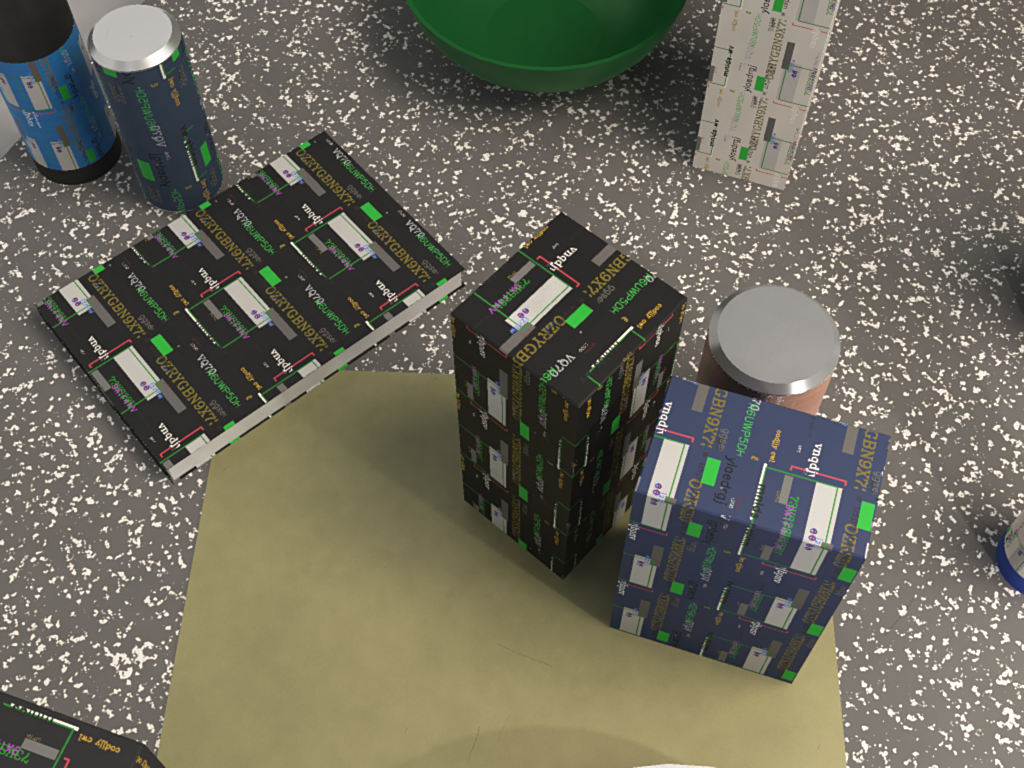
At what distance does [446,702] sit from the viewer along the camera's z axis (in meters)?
0.667

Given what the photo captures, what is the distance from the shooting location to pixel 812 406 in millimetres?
649

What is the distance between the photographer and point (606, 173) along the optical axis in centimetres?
85.1

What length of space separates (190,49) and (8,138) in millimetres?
242

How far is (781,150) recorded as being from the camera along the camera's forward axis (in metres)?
0.813

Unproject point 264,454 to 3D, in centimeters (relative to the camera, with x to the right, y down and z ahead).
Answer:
(-14.3, 4.1, 74.2)

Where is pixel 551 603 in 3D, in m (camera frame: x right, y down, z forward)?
(0.021, 0.119, 0.695)

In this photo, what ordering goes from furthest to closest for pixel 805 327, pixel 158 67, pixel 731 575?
pixel 158 67, pixel 805 327, pixel 731 575

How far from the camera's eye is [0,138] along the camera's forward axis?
1049mm

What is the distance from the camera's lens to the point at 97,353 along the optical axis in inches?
29.78

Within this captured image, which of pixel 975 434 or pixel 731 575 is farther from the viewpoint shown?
pixel 975 434

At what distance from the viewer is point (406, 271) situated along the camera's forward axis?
78.7 cm

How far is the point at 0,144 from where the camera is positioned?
1052 millimetres

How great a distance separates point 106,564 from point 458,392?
23.6 centimetres

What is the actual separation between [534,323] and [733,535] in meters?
0.126

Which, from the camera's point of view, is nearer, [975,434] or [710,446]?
[710,446]

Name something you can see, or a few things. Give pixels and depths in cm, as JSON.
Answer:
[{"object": "book", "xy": [249, 302], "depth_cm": 77.5}, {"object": "can", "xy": [156, 106], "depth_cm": 74.7}]

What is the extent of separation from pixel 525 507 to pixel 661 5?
0.406 metres
